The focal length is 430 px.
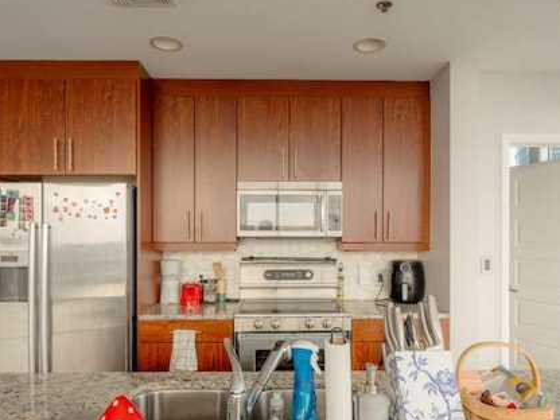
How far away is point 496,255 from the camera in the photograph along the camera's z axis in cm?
292

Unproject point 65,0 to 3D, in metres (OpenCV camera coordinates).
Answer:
(-1.01, -0.98, 2.09)

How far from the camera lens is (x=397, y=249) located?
317 cm

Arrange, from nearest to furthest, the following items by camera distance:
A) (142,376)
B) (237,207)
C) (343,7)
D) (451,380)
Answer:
1. (451,380)
2. (142,376)
3. (343,7)
4. (237,207)

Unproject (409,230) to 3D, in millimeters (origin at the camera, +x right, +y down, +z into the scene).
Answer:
(938, 156, 3110)

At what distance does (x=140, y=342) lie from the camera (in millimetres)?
2635

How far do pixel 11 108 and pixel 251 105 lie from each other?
1.54 meters

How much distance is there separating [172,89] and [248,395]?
8.20ft

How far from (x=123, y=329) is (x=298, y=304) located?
45.6 inches

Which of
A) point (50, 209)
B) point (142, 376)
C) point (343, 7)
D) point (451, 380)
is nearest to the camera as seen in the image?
point (451, 380)

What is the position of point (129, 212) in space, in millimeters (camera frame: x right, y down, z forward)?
(-951, 18, 2723)

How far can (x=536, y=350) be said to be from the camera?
11.0 feet

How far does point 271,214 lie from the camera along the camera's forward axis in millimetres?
3056

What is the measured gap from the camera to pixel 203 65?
287 cm

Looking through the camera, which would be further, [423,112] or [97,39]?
[423,112]

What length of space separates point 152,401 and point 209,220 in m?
1.75

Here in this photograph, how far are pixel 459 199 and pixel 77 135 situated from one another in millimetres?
2471

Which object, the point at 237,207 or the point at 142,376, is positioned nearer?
the point at 142,376

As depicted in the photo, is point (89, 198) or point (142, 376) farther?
point (89, 198)

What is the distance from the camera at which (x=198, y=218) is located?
120 inches

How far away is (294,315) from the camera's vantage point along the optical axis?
269 centimetres

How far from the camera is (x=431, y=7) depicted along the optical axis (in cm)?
217

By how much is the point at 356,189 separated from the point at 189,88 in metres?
1.39
